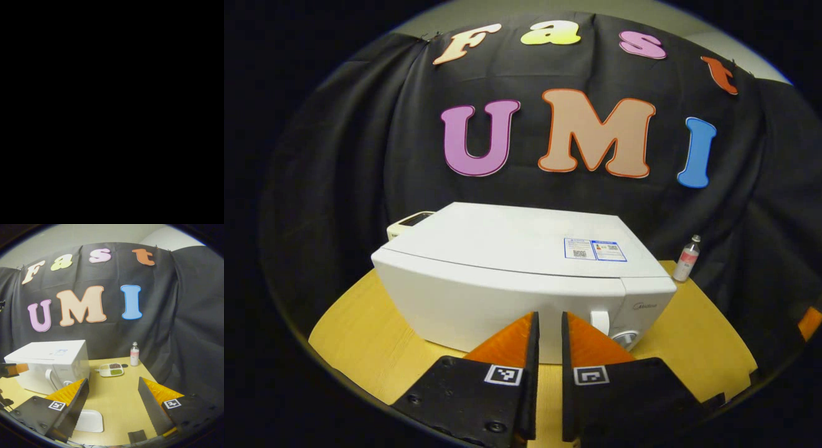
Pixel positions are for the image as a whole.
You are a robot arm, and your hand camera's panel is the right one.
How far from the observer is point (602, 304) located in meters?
0.179

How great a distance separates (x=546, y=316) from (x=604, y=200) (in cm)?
49.4

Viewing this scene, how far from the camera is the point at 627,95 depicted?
1.399 feet

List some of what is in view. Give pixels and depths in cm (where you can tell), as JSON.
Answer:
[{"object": "apparently closed microwave", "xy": [523, 273], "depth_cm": 20.2}, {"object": "light wooden table", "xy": [361, 342]}]

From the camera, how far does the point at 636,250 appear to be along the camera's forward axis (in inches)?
9.73

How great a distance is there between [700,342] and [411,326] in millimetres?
616

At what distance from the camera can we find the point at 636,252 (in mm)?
243

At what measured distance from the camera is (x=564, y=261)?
0.224 m

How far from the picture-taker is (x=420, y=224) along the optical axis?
1.040 feet

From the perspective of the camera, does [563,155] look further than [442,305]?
Yes

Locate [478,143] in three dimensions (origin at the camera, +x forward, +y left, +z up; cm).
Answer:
(63.1, 16.4, 31.6)

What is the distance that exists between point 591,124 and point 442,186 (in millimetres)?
578

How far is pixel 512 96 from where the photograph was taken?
0.526 metres

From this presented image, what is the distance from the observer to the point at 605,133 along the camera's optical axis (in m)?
0.493

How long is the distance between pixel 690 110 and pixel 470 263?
2.629ft

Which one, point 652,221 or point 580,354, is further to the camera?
point 652,221

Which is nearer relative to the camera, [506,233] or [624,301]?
[624,301]

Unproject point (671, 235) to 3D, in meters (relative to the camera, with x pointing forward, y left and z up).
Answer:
(0.556, -0.517, -0.047)
